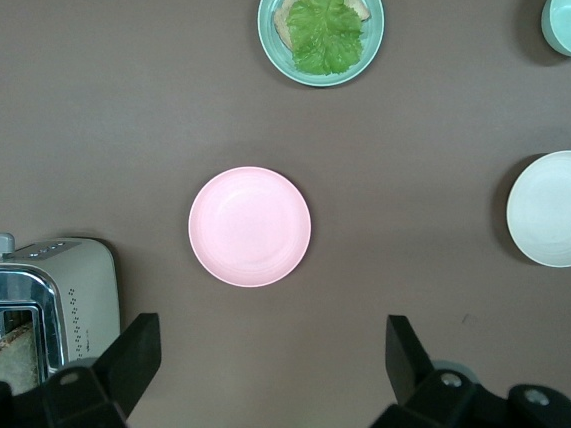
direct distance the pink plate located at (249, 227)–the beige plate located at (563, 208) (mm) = 540
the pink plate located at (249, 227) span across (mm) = 202
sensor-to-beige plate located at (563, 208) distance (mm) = 662
